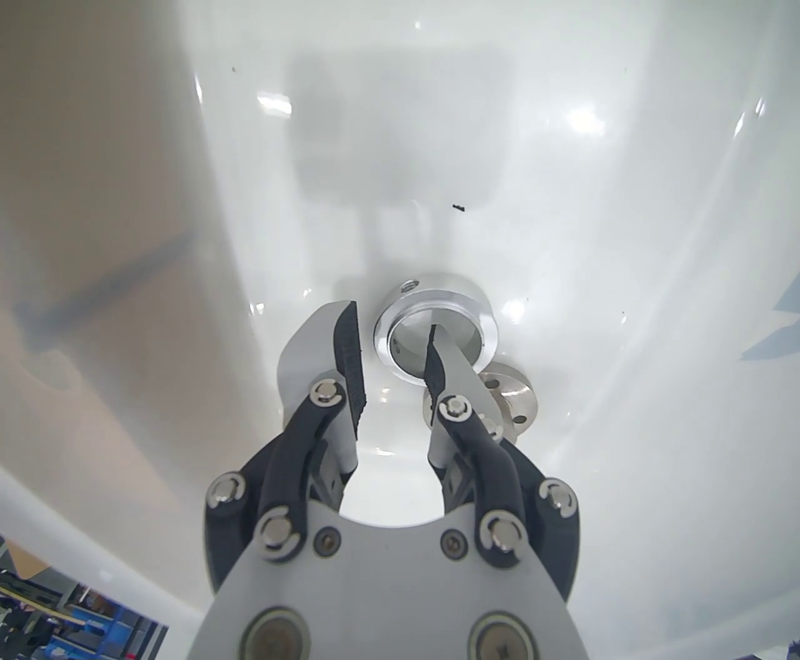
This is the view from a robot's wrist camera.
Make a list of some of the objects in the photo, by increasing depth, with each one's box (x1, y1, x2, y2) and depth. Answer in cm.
silver metal ring: [373, 274, 498, 386], 11.5 cm
metal flange with holes: [422, 362, 538, 444], 13.8 cm

